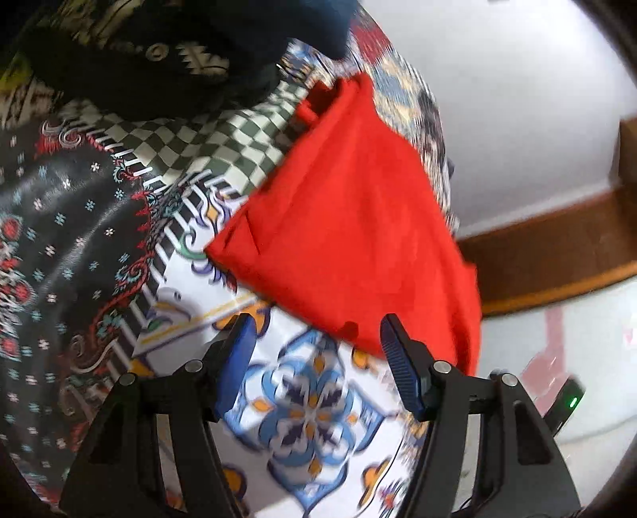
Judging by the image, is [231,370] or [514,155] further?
[514,155]

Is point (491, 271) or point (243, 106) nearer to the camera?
point (243, 106)

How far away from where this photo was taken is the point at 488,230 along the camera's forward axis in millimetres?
1723

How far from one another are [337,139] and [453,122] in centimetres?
142.2

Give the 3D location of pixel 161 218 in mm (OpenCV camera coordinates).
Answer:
(-83, -21, 108)

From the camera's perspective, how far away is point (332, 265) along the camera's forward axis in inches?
5.52

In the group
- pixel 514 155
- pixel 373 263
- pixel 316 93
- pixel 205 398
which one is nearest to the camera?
pixel 205 398

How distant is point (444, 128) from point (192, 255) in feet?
5.12

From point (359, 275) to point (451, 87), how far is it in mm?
1392

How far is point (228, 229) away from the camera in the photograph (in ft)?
0.38

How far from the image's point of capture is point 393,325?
10.0 cm

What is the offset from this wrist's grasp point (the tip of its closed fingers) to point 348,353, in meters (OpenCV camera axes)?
(0.019, 0.026, 0.015)

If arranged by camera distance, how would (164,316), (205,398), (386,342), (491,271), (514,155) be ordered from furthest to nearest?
(491,271) → (514,155) → (386,342) → (164,316) → (205,398)

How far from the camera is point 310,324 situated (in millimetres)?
133

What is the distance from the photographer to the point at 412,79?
0.48 m

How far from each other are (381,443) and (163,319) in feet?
0.48

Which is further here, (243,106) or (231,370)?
(243,106)

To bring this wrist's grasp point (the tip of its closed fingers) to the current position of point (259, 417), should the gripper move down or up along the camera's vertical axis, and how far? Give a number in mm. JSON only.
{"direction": "down", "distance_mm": 38}

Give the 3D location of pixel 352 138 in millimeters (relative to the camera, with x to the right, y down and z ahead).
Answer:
(27, -93, 174)

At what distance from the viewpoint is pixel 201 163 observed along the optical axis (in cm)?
12.5

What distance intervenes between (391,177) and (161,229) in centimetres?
18.4

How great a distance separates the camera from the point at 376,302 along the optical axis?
156 mm

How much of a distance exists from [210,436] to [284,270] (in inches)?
3.32

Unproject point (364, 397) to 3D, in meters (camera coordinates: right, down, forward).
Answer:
(0.029, 0.088, 0.133)

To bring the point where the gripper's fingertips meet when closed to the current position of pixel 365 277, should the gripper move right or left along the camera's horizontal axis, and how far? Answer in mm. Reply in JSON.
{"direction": "right", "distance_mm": 30}

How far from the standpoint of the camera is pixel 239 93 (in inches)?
5.65

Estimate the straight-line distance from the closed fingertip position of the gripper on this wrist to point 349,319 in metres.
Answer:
0.02
